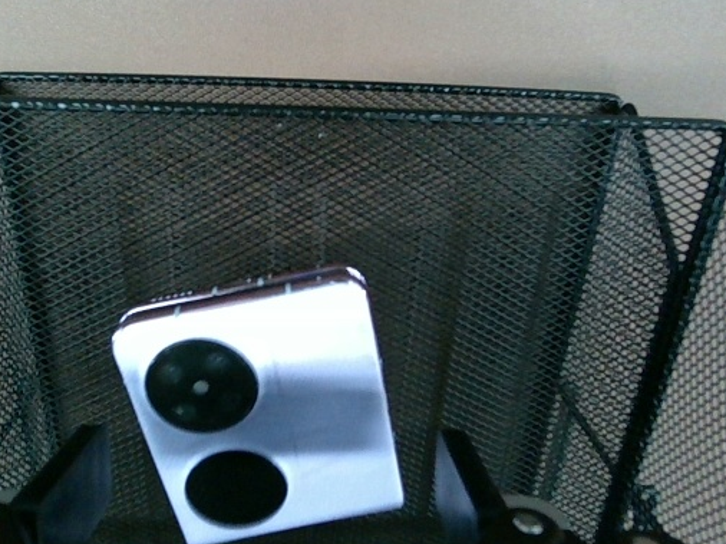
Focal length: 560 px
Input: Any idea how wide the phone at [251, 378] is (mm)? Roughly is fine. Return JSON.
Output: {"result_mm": 71}
